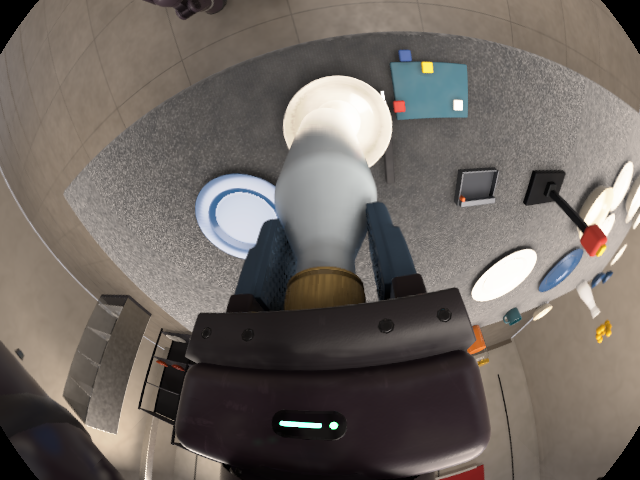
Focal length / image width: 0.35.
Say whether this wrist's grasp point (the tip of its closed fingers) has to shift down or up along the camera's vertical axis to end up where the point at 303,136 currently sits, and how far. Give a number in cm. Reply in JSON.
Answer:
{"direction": "up", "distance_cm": 7.9}

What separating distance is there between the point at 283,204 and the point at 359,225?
44 mm

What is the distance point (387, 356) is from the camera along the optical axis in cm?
5.2

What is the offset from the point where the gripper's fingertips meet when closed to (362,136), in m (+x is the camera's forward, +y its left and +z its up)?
(0.205, -0.066, 0.168)

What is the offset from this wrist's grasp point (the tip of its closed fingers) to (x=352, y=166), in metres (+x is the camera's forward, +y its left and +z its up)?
(-0.009, -0.014, 0.039)

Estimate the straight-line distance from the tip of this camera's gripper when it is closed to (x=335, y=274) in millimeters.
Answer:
51

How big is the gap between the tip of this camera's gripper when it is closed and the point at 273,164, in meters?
0.30

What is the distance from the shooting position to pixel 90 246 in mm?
1730

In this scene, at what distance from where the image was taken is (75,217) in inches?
55.52

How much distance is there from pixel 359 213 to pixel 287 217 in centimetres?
3.8

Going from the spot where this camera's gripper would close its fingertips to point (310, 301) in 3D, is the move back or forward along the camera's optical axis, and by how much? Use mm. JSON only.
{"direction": "back", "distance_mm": 57}

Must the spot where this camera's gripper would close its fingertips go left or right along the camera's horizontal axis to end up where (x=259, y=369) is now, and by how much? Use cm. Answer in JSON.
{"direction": "left", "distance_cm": 2.3}

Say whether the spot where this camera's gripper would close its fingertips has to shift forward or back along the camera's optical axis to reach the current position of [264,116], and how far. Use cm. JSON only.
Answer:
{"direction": "forward", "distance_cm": 19.2}

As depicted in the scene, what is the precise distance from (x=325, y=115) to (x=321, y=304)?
201 mm

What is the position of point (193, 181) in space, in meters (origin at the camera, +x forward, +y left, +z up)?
(0.405, 0.266, 0.123)

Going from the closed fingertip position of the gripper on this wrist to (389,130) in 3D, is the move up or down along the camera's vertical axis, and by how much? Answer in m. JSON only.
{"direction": "up", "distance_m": 0.159}

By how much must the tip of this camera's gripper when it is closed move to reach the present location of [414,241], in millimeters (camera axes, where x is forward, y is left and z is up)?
(381, -227, -6)

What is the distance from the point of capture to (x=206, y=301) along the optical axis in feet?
2.44

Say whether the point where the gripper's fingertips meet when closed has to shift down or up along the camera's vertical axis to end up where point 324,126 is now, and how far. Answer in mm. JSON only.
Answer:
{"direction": "up", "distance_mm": 92}

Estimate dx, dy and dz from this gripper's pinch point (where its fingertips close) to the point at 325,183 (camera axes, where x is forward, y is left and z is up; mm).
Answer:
(-19, 2, 27)
